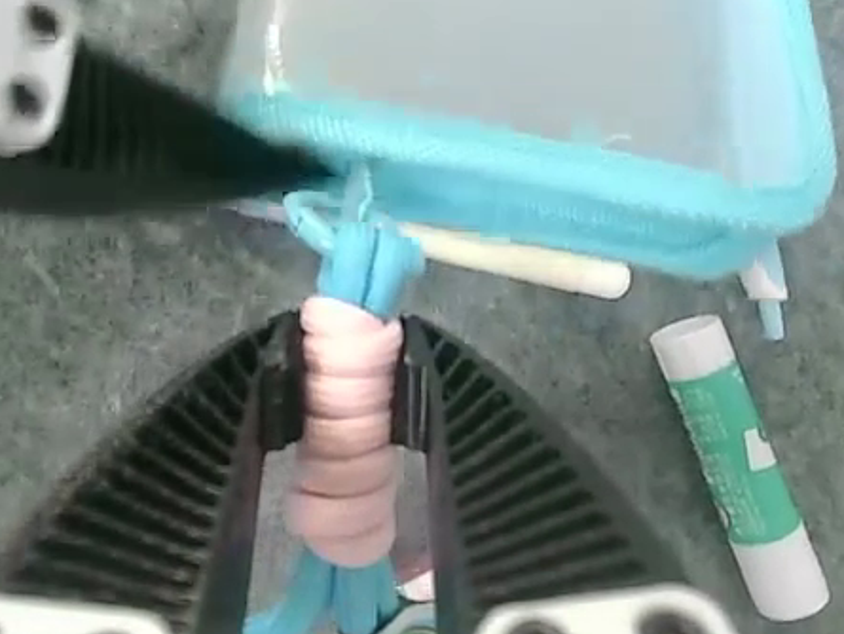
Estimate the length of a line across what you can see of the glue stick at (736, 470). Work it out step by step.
Actual span ~ 2.0 cm
Endpoints: (706, 483), (776, 455)
Span in pixels = sqrt((776 - 706)**2 + (483 - 455)**2) = 75 px
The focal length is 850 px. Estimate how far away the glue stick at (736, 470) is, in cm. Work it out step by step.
Distance from the camera = focal length * actual span / span in pixels = 850 * 2.0 / 75 = 22.7 cm
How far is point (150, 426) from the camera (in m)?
0.102
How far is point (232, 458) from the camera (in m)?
0.101
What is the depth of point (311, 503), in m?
0.132
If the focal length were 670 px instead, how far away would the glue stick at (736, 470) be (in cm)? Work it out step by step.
Distance from the camera = focal length * actual span / span in pixels = 670 * 2.0 / 75 = 17.9 cm
